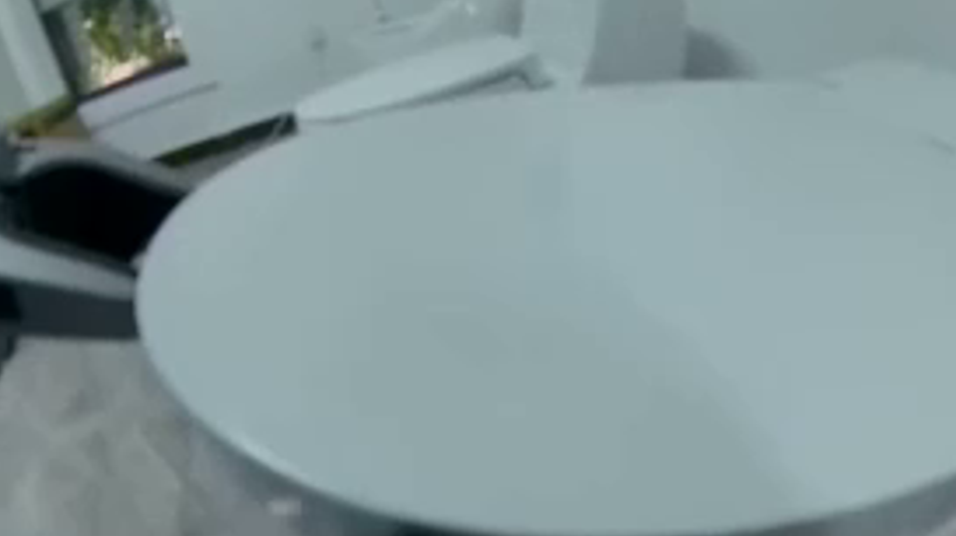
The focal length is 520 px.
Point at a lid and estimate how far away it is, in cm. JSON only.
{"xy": [449, 71], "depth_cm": 88.4}
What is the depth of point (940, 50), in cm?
55.6
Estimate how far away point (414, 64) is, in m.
0.991
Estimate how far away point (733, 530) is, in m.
0.096
